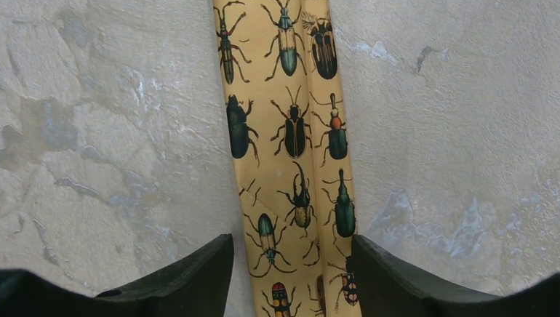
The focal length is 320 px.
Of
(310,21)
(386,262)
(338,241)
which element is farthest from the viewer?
(338,241)

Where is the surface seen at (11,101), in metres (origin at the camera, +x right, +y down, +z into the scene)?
(-0.122, -0.026, 0.149)

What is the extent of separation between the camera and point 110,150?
0.152 m

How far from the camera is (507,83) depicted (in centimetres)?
13.3

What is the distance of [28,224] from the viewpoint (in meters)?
0.164

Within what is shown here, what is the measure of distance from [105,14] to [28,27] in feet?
0.114

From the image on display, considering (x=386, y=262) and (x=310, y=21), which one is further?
(x=310, y=21)

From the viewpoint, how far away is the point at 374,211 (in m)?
0.152

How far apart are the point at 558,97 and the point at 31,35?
23.4cm

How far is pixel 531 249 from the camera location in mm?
152

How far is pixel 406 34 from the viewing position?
0.431 ft

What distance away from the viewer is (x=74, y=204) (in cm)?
16.0

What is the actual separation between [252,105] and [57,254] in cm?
13.1

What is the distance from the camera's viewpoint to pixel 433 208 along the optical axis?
0.150 metres

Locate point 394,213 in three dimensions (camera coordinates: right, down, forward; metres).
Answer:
(0.056, 0.027, 0.152)

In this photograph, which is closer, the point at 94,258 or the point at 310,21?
the point at 310,21

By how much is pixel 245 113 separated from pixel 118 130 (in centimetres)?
6.2

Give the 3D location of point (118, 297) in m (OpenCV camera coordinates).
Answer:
(-0.034, 0.029, 0.068)

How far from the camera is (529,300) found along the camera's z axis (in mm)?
37

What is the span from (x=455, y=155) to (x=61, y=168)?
0.187 metres

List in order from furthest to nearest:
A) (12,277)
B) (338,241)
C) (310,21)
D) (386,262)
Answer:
(338,241)
(310,21)
(386,262)
(12,277)

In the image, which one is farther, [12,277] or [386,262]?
[386,262]

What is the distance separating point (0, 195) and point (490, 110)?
237 mm
